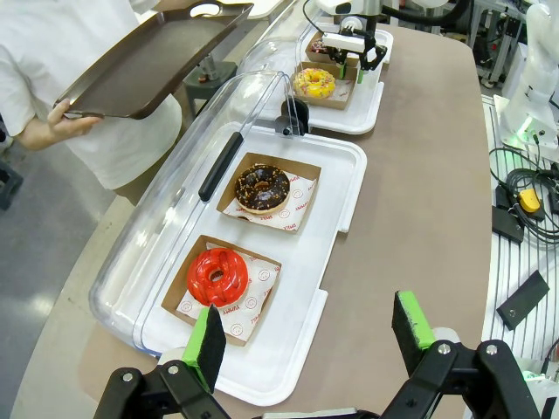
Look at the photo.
The chocolate donut at pixel column 263, row 185 doesn't move. Which way, right or left, does the dark serving tray at pixel column 101, row 87 need to travel in the image to reach it?
Options: right | left
=> right
Judging by the image, which way, down or up, should the dark serving tray at pixel column 101, row 87 go to reach the chocolate donut at pixel column 263, row 185?
Options: up | down
=> down
Does the width of the chocolate donut at pixel column 263, row 185 exceed 17 centimetres?
Options: Yes | No
=> No
The red donut at pixel column 222, row 291 is the target. Which way does the dark serving tray at pixel column 101, row 87 have to move in the image to reach it, right or left?
Options: left | right
=> right
Look at the red donut at pixel column 222, row 291. Is the yellow sprinkled donut at pixel column 313, row 82 farther from the camera than that, or closer?
Options: farther | closer
=> farther
